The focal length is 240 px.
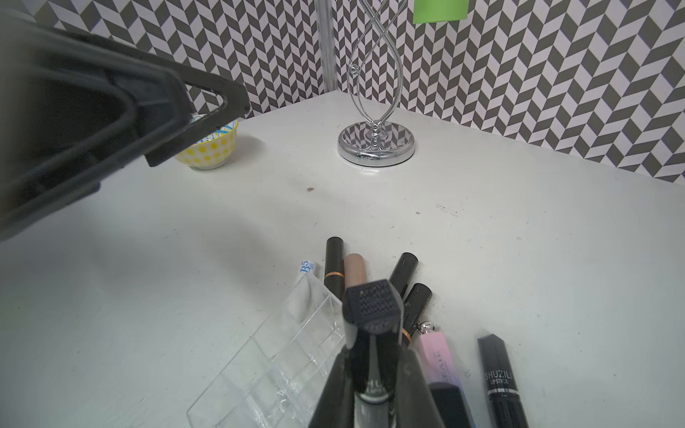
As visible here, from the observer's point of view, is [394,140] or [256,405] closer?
[256,405]

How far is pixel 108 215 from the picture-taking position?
322mm

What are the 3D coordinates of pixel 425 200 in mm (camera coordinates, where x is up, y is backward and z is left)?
(33, -354, -95)

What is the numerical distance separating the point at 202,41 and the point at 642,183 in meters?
0.832

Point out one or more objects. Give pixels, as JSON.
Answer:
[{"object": "textured cap", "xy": [373, 307]}, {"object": "clear plastic gridded organizer", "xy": [281, 366]}]

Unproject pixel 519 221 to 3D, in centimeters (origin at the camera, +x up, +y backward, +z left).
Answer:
(0.5, -32.5, -21.3)

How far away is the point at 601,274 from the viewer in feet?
0.862

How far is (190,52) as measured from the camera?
1.548 ft

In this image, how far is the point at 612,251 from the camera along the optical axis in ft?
0.940

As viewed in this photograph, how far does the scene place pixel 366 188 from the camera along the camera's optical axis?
1.237 feet

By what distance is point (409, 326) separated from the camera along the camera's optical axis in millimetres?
207

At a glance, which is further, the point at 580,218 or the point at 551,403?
the point at 580,218

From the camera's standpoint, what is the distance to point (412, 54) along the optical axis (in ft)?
1.773

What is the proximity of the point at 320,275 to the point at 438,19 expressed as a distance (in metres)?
0.380

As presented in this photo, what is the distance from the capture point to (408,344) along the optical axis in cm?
20.0

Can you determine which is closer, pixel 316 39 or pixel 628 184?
pixel 628 184

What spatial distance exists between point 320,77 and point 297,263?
639 mm

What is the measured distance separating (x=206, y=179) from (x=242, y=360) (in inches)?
11.71
